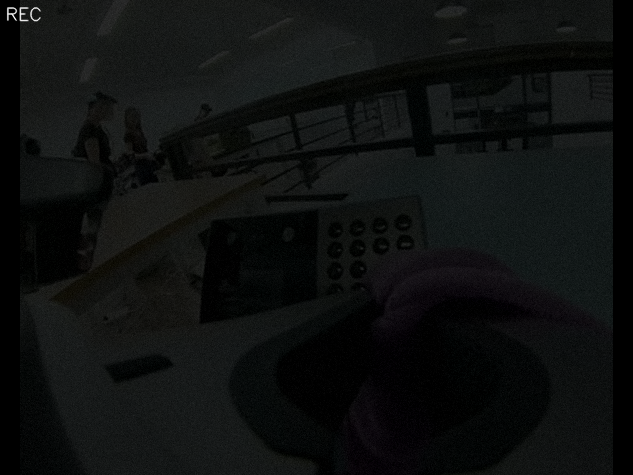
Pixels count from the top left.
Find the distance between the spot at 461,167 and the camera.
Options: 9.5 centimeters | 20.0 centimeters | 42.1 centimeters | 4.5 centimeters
42.1 centimeters
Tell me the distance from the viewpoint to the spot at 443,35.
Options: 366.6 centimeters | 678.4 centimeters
366.6 centimeters
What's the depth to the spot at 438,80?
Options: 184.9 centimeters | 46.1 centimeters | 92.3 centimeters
46.1 centimeters
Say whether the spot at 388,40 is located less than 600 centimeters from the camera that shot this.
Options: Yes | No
Yes
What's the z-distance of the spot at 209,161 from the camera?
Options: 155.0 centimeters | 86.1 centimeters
155.0 centimeters
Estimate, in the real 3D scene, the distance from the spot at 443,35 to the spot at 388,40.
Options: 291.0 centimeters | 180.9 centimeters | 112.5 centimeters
180.9 centimeters
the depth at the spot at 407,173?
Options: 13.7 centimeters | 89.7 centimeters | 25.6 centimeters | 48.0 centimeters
48.0 centimeters
